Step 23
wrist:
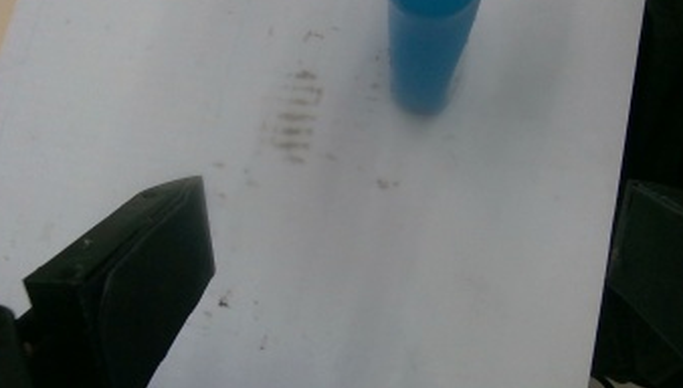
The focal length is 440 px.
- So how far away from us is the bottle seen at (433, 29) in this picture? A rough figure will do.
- 193 millimetres
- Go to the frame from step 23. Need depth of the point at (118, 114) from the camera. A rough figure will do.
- 358 millimetres
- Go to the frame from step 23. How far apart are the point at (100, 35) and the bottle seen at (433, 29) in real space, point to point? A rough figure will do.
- 304 millimetres
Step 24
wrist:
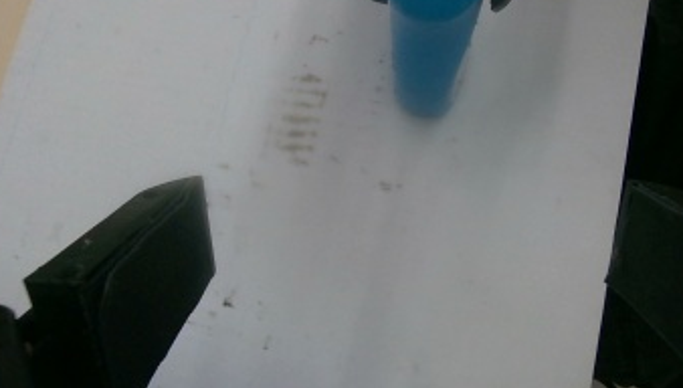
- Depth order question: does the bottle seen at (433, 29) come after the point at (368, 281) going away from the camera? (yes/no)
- no
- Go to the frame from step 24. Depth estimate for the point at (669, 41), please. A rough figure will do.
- 388 millimetres
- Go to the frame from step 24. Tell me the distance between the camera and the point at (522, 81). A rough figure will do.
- 317 millimetres
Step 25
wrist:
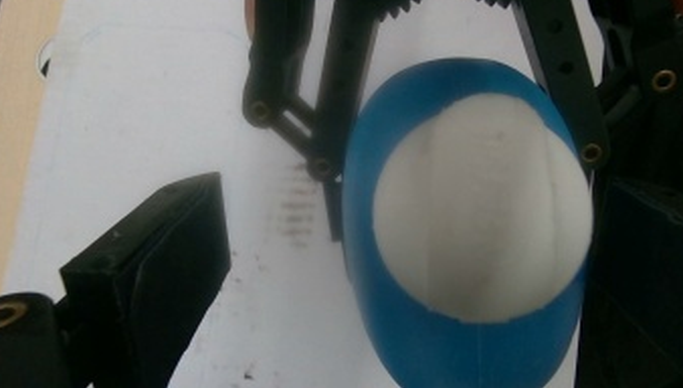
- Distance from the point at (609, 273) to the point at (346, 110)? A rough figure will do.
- 75 millimetres
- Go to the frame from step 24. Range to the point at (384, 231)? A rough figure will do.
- 318 millimetres
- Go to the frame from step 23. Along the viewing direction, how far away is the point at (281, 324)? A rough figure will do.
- 318 millimetres
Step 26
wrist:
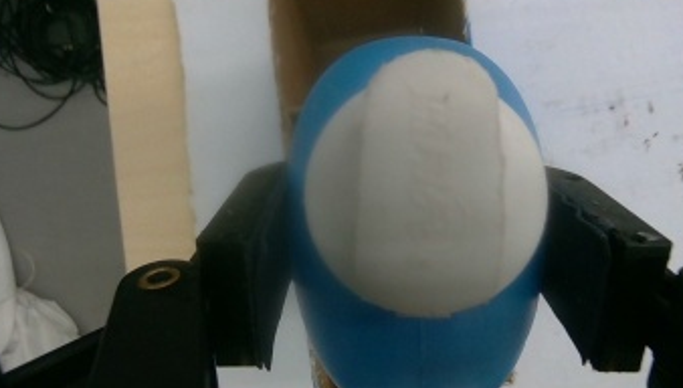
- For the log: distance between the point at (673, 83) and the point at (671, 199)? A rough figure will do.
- 97 millimetres
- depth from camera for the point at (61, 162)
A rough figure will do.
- 1153 millimetres
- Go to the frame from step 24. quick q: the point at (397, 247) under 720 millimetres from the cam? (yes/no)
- yes
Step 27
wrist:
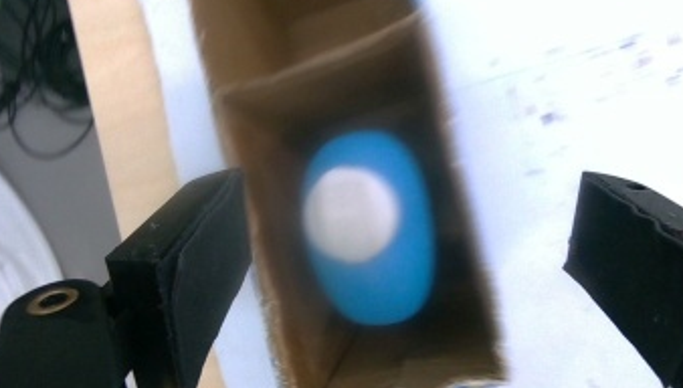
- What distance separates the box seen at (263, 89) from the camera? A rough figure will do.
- 210 millimetres
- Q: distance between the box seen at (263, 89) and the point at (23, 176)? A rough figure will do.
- 1331 millimetres
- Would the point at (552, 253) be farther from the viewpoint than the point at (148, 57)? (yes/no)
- no
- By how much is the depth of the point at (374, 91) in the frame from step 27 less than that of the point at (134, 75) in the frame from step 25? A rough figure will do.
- 157 millimetres
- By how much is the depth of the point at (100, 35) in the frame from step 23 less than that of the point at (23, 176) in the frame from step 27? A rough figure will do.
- 877 millimetres
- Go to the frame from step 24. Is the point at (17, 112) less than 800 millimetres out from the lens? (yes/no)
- yes
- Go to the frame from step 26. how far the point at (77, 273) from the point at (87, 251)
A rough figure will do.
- 60 millimetres
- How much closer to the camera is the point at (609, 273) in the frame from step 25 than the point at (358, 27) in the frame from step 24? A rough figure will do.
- 252 millimetres
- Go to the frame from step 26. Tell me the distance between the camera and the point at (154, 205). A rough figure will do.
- 421 millimetres
